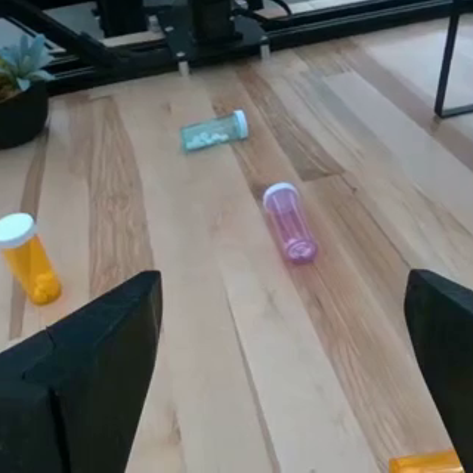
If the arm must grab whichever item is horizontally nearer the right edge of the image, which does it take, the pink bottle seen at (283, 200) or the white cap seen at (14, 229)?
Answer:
the pink bottle
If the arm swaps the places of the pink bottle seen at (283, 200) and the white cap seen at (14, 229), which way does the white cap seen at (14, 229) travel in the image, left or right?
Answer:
right
